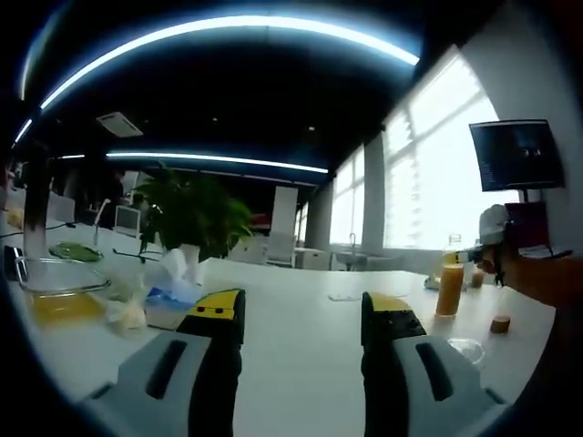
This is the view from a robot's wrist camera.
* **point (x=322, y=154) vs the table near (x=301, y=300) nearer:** the table near (x=301, y=300)
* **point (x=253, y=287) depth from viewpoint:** 2 feet
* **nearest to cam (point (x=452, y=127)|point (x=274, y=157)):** point (x=452, y=127)
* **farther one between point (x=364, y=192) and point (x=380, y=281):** point (x=364, y=192)
